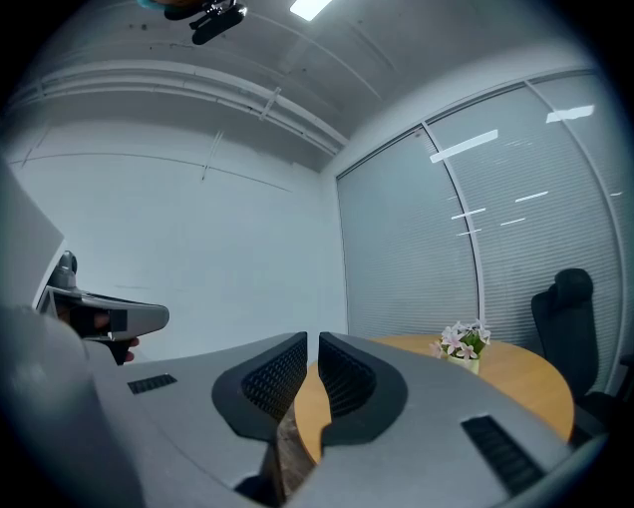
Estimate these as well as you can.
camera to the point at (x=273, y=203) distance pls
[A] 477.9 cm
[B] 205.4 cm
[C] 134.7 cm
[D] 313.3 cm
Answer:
C
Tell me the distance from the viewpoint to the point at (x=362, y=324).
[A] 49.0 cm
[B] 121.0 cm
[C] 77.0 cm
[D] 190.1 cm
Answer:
B
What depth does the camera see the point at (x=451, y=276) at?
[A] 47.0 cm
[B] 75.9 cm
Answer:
B
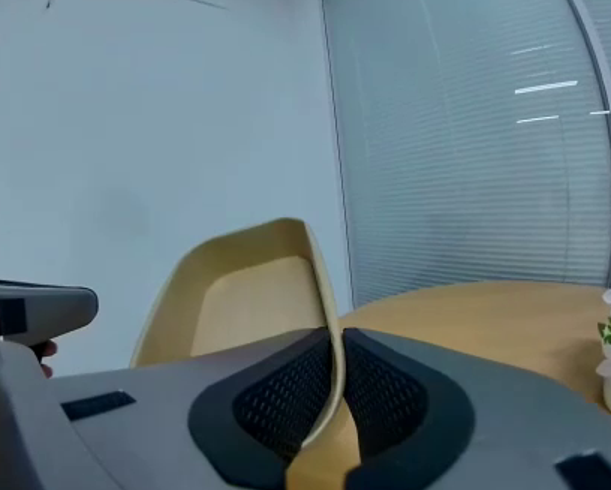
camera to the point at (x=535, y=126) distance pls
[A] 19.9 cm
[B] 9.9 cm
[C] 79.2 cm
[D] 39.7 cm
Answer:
D
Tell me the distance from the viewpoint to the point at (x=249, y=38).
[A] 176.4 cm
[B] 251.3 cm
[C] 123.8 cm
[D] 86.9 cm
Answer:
D
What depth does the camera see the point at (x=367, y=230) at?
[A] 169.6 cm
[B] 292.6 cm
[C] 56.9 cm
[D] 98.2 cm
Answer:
D
